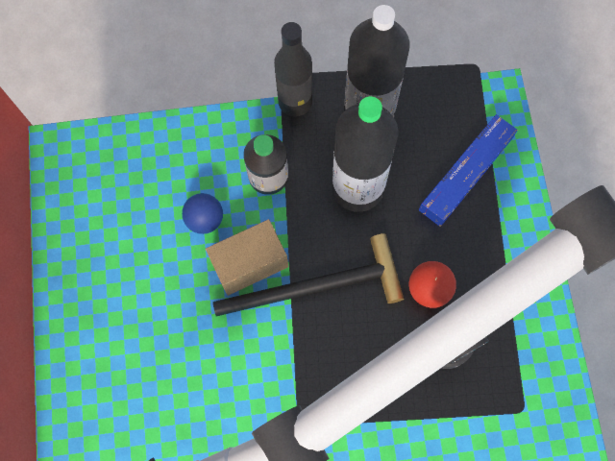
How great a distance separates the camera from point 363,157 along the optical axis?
1085 millimetres

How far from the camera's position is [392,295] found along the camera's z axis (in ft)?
4.082

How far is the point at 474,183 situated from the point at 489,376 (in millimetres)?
312

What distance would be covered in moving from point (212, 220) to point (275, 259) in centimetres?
12.7

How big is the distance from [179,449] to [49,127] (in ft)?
1.953

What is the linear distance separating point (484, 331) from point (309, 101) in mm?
641

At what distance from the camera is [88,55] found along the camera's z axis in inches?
81.93

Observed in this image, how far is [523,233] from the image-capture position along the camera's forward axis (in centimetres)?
129.9

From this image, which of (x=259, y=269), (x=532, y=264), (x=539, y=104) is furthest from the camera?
(x=539, y=104)

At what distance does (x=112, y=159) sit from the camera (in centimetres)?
134.4

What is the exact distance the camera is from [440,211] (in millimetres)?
1271

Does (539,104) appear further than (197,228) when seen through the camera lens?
Yes

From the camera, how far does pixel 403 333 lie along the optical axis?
1253 mm

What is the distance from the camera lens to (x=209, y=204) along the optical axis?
125.4 centimetres

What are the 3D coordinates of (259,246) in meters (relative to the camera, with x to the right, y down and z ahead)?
(-0.074, 0.025, 1.218)

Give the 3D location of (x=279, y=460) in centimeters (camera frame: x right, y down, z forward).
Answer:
(-3.1, 25.2, 85.9)

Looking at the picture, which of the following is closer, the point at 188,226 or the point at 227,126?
the point at 188,226
